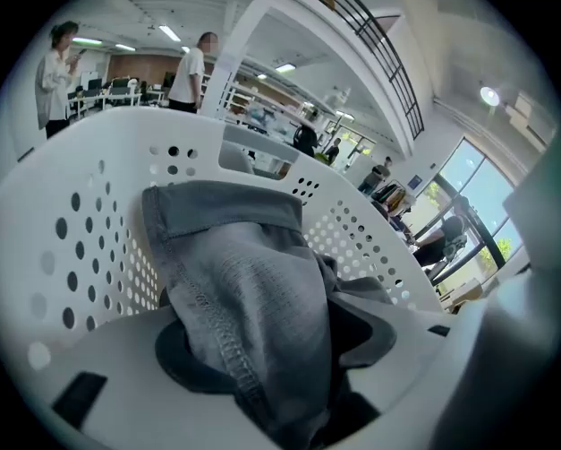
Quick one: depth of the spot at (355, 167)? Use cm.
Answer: About 438.5 cm from the camera.
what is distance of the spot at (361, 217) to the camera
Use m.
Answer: 0.169 m or so.
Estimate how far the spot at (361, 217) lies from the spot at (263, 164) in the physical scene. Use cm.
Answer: Approximately 300.9 cm.
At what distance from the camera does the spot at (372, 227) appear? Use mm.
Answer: The spot at (372, 227) sits about 159 mm away.
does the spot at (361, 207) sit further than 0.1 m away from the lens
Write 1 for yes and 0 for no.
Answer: 1
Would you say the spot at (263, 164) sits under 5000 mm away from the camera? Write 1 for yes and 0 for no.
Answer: 1
